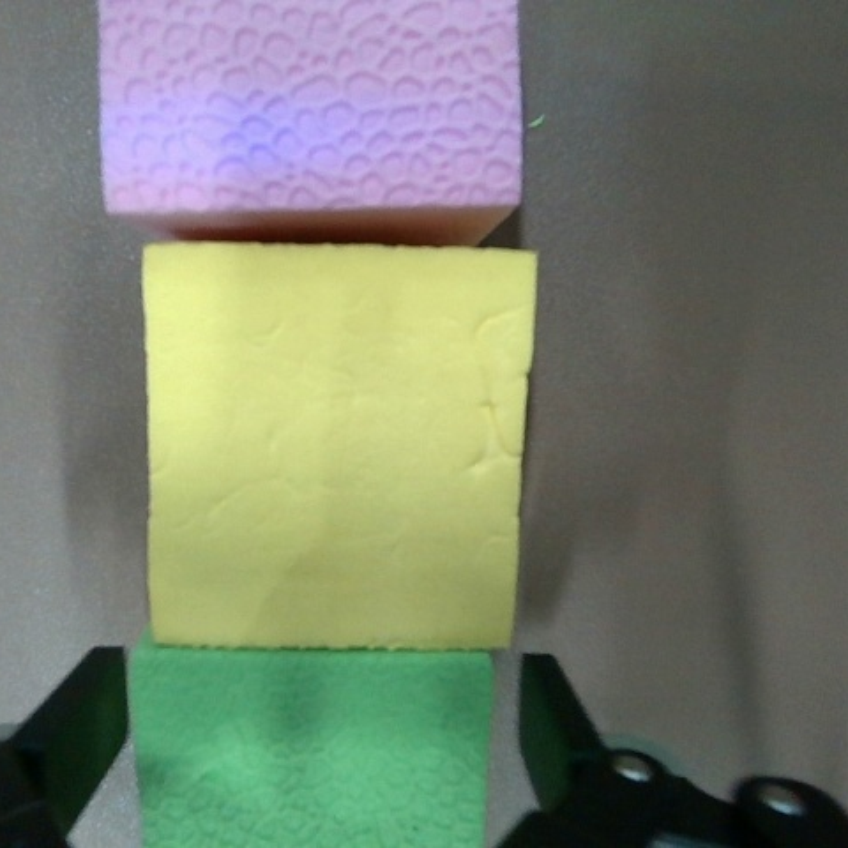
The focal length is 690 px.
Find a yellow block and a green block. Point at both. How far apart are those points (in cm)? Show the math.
Yellow block: at (336, 453), depth ≈ 10.4 cm
Green block: at (310, 751), depth ≈ 11.1 cm
Difference across the image ≈ 4.9 cm
Depth difference = 11.1 − 10.4 = 0.7 cm
Distance = √(difference across the image² + depth difference²) = √(4.9² + 0.7²) = 4.9 cm
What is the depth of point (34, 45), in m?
0.149
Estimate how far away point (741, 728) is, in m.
0.178
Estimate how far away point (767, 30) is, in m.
0.158
